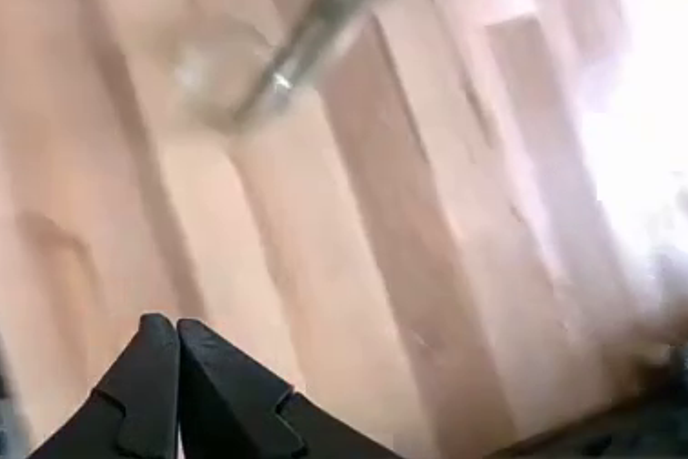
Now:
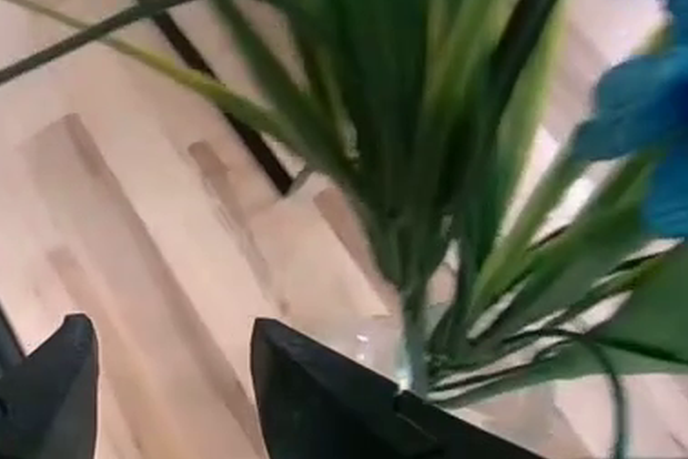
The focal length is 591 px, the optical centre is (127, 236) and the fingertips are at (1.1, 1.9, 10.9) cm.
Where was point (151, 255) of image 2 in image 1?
out of view
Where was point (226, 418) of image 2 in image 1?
[96, 83]
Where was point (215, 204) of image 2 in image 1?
out of view
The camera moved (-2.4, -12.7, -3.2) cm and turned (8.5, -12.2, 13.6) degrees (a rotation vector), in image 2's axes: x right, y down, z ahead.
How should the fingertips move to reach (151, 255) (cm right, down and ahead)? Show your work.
In image 1: out of view, so can't triangulate
Depth by eye ≈ 34.1 cm
Right of the camera = (x - centre x) × depth / focal length = (151 - 127) × 34.1 / 591 = 1.4 cm
Down from the camera = (y - centre y) × depth / focal length = (255 - 236) × 34.1 / 591 = 1.1 cm
Offset = (right, down, depth) - fingertips = (1.4, 1.1, 34.1) - (1.1, 1.9, 10.9) = (0.3, -0.8, 23.2) cm
Between the fingers? no
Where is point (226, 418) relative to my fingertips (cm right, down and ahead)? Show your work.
In image 1: (96, 83)
Lens distortion: small
With the camera's turn undone = (96, 83) rotated by (-8.5, 12.2, -13.6) degrees = (196, 169)
Disparity in y = 169 - 418 = -249 px
Pixels from centre = 169 - 236 = -67 px
Depth = (focal length × move down - pixels from centre × move ahead) / disparity = (591 × (-12.7) - (-67) × (-3.2)) / (-249) = (-7505.7 - 214.4) / (-249) = -7720.1 / (-249) = 31.0 cm
Right of the camera = (x - centre x) × depth / focal length = (226 - 127) × 31.0 / 591 = 5.2 cm
Down from the camera = (y - centre y) × depth / focal length = (418 - 236) × 31.0 / 591 = 9.5 cm
Offset = (right, down, depth) - fingertips = (5.2, 9.5, 31.0) - (1.1, 1.9, 10.9) = (4.1, 7.6, 20.1) cm
Between the fingers? no
